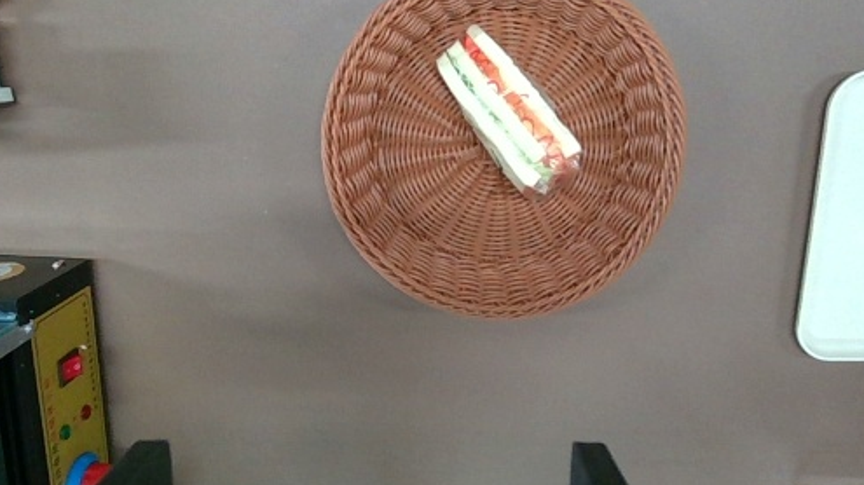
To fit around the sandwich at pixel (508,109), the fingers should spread 0.053 metres.
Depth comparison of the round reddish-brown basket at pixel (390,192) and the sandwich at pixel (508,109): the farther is the round reddish-brown basket.
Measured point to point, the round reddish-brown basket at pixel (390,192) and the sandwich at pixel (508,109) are 0.151 metres apart.
